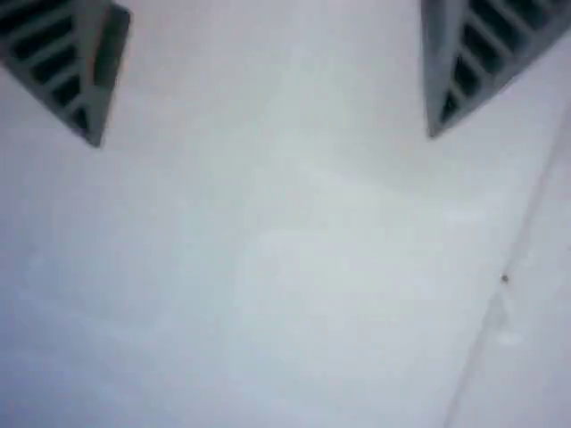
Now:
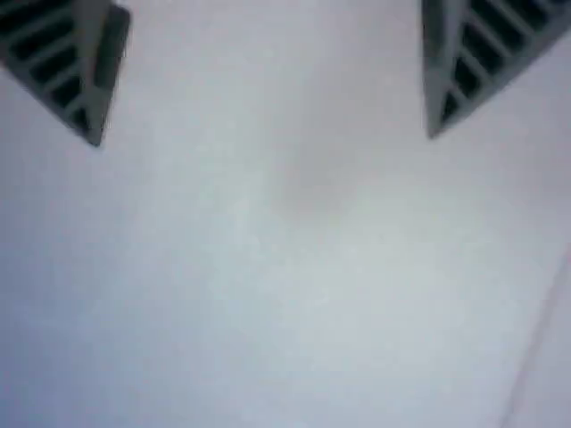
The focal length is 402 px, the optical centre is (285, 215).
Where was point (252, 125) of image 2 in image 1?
[231, 243]
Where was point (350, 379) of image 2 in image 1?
out of view
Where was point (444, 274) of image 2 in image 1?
[410, 385]
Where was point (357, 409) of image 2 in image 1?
out of view
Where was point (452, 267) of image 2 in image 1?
[417, 378]
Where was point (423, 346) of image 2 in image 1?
out of view
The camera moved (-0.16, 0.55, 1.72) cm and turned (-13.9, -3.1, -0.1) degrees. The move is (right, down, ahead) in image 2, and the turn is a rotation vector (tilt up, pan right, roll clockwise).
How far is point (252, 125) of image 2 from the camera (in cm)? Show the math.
Same point in image 1: (231, 243)
Lens distortion: small
Without the rotation = (231, 243) rotated by (13.9, 3.1, 0.1) degrees = (253, 145)
Disparity in y = 145 − 125 = 20 px
Pixels from centre = 145 − 215 = -70 px
Depth = (focal length × move down − pixels from centre × move ahead) ÷ disparity = (402 × 0.55 − (-70) × 1.72) ÷ 20 = (221.1 − (-120.4)) ÷ 20 = 341.5 ÷ 20 = 17.1 cm
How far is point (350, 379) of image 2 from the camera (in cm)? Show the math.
Same point in image 1: out of view, so can't triangulate
Estimated depth ≈ 14.1 cm
